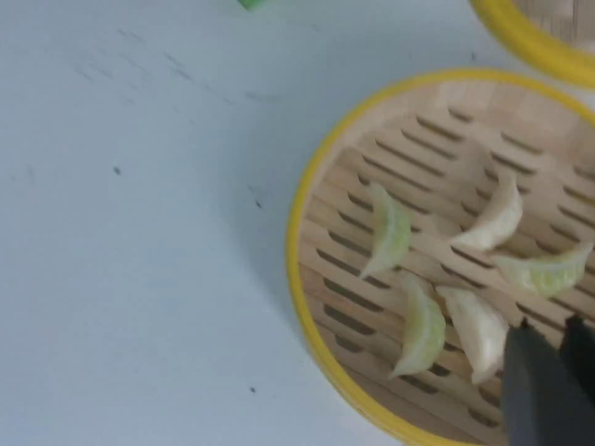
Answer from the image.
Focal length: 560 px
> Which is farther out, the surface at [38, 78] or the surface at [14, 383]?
the surface at [38, 78]
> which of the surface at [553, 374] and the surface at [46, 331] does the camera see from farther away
the surface at [46, 331]
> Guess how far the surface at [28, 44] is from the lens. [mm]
about 473 millimetres
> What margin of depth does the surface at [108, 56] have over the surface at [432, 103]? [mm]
about 92 millimetres
